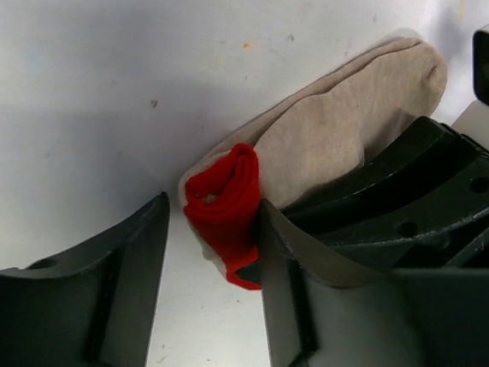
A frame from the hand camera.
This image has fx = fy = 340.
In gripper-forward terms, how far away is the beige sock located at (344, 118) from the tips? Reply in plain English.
Roughly 5.0 cm ahead of the tips.
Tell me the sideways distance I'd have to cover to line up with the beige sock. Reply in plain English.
Roughly 6.8 cm right for the beige sock.
